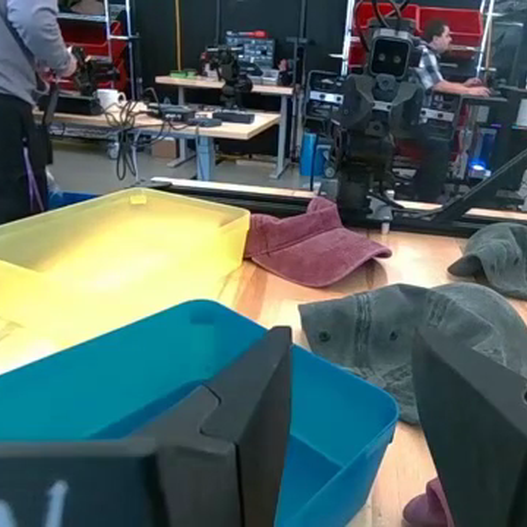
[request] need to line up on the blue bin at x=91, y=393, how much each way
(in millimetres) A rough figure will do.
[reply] 159 left, 132 down
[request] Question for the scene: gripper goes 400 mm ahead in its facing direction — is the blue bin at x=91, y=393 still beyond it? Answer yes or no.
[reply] No.
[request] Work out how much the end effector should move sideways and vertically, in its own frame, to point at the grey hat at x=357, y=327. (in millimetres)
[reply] 30 right, 135 down
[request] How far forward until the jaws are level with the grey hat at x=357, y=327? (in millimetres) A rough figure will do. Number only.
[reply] 278
